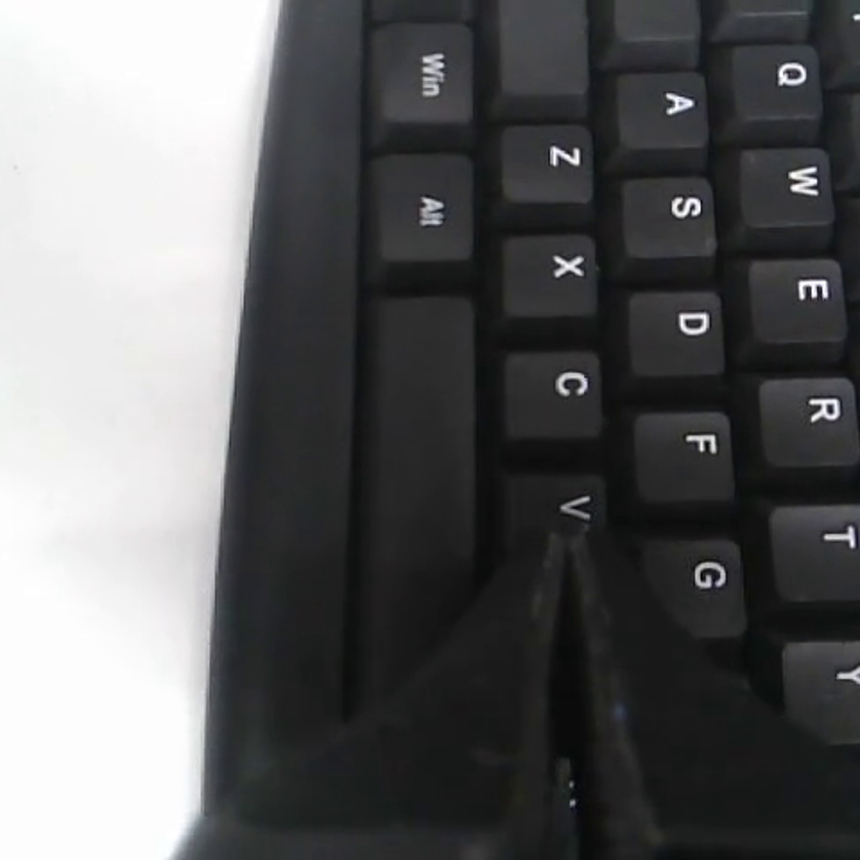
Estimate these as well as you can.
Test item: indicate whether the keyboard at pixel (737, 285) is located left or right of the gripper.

right

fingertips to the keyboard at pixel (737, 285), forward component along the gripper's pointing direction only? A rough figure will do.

3 cm

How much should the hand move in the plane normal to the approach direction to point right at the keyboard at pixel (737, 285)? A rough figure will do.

right: 3 cm / up: 4 cm

